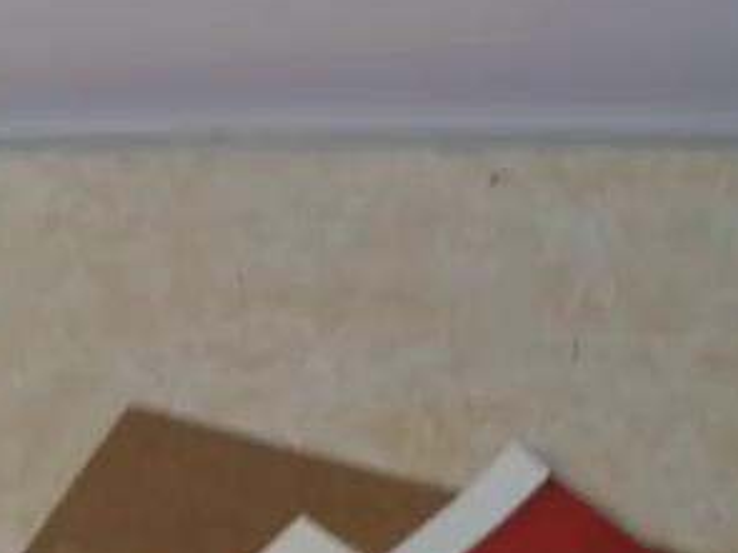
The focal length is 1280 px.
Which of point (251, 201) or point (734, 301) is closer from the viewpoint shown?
point (734, 301)

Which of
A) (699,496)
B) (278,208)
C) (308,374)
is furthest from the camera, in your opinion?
(278,208)

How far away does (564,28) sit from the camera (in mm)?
550

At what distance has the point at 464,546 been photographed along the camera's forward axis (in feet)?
1.301

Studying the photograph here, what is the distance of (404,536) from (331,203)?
18.1 centimetres

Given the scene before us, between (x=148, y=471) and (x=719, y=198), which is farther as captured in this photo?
(x=719, y=198)

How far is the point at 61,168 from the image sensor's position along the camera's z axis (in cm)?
58.6

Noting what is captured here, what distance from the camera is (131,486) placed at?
0.432m

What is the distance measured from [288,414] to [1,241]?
0.581 ft

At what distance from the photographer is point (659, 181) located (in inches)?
20.89

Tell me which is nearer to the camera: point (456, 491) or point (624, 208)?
point (456, 491)

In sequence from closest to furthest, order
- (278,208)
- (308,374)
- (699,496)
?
(699,496)
(308,374)
(278,208)

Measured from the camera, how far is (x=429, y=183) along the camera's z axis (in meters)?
0.545

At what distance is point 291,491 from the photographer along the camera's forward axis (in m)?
0.424

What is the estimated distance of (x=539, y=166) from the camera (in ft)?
1.792

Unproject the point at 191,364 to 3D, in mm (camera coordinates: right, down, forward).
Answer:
(-67, 33, 479)

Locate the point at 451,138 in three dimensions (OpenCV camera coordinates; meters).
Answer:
(0.037, -0.062, 0.576)

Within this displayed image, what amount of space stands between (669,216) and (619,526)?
0.160 m

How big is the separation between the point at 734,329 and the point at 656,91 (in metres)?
0.143

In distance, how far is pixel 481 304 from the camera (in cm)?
48.6

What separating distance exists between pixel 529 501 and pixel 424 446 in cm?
4.6

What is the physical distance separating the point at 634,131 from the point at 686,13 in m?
0.059

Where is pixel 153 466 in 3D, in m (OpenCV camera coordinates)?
(-0.075, 0.066, 0.439)
